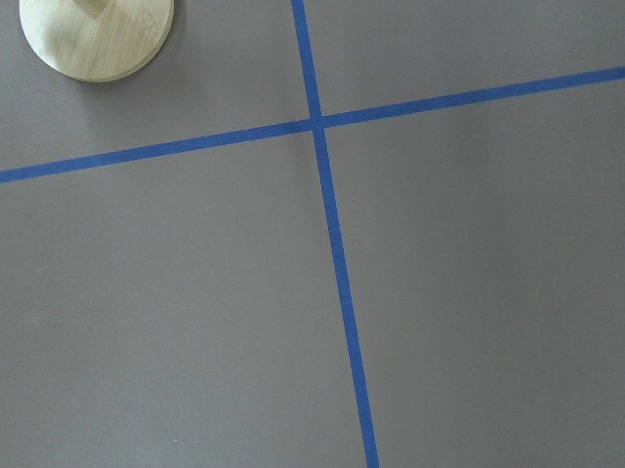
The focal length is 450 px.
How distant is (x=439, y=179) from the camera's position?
372mm

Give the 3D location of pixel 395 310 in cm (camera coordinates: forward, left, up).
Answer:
(37.3, -6.7, -6.1)

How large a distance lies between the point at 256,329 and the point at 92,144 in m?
0.20

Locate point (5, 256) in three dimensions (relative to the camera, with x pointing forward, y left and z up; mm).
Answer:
(380, 258, -17)

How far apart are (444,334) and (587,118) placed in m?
0.21

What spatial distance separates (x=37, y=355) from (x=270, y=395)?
19.9cm

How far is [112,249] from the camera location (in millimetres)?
378

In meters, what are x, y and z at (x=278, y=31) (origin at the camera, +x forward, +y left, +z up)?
(0.374, 0.028, 0.169)

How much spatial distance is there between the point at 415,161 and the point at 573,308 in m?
0.18

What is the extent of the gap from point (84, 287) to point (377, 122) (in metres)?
0.28

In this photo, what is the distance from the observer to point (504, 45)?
1.215 feet

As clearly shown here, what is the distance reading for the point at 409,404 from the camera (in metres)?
0.37

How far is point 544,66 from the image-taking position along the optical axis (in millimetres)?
370

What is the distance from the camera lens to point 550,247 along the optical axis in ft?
1.21

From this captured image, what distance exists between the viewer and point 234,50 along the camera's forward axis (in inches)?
14.76

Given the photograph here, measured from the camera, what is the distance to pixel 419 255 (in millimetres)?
372

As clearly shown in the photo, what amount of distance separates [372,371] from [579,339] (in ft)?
0.56

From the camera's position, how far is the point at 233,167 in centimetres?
37.5
